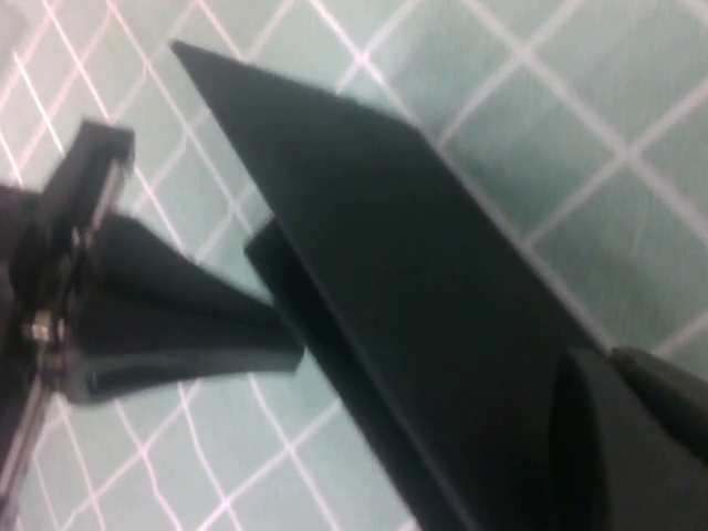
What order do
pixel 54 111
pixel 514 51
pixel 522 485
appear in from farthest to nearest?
pixel 54 111, pixel 514 51, pixel 522 485

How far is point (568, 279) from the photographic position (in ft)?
0.637

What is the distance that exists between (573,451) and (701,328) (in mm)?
90

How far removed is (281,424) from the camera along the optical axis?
25.5cm

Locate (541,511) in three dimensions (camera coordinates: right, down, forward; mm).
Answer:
(31, 38, 105)

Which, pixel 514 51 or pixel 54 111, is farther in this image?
pixel 54 111

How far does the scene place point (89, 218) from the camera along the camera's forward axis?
215 mm

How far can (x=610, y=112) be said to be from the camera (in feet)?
0.625

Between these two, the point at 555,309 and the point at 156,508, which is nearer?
the point at 555,309

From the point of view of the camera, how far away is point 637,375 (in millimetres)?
96

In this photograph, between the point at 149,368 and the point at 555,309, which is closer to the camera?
the point at 555,309

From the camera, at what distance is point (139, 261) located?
0.682 ft

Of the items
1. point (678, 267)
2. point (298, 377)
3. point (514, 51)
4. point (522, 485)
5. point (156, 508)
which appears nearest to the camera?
point (522, 485)

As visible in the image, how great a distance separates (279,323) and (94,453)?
0.163 meters

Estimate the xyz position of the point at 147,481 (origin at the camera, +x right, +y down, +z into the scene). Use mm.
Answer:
(-88, 94, 302)

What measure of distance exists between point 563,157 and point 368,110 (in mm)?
61

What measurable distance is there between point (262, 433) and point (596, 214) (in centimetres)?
14.8

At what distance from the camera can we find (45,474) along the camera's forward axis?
13.80 inches

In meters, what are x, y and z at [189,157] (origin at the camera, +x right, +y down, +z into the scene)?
(-0.069, -0.052, 0.298)

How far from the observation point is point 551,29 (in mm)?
203

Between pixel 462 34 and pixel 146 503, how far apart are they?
236 mm

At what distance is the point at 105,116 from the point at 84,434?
0.522 feet

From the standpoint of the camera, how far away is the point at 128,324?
19.6 centimetres
